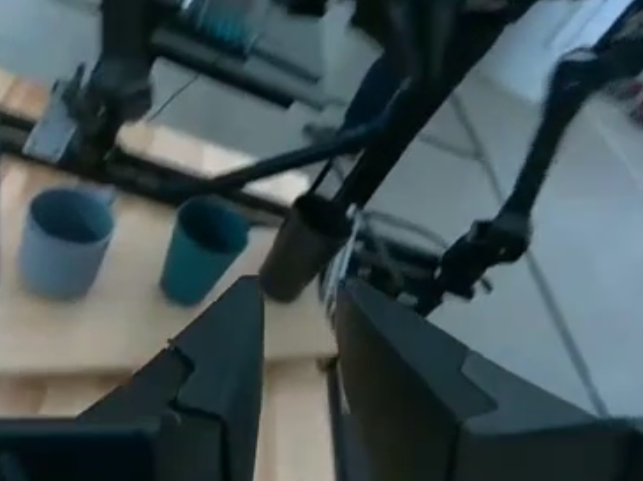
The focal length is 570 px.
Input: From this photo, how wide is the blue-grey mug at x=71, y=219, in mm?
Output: 77 millimetres
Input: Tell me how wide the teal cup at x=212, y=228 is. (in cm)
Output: 6.8 centimetres
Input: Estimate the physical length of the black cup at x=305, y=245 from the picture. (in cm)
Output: 13.8 centimetres
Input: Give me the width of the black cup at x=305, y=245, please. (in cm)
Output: 6.5 centimetres
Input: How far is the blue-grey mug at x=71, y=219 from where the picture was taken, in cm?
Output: 60.1 centimetres
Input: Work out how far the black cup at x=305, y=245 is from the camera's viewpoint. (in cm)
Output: 64.7 centimetres
